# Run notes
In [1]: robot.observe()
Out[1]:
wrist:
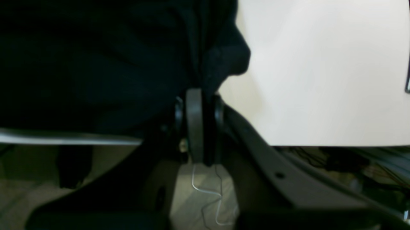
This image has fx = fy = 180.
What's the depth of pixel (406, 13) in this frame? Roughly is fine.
8 inches

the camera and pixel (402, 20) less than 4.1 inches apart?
no

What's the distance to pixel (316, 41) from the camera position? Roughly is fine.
7 inches

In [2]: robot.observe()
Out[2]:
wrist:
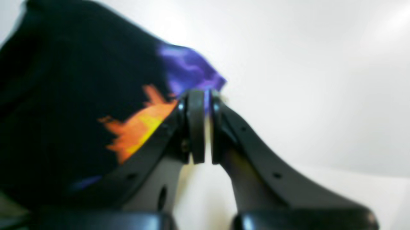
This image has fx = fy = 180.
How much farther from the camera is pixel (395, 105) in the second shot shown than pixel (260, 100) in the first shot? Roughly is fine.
2 inches

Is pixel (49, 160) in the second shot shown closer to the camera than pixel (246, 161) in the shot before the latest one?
no

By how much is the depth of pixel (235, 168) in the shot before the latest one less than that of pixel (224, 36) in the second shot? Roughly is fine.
6 inches

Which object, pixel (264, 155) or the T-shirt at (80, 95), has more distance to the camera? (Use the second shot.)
the T-shirt at (80, 95)

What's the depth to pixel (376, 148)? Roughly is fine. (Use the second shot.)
9 inches

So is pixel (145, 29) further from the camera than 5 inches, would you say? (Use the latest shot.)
yes

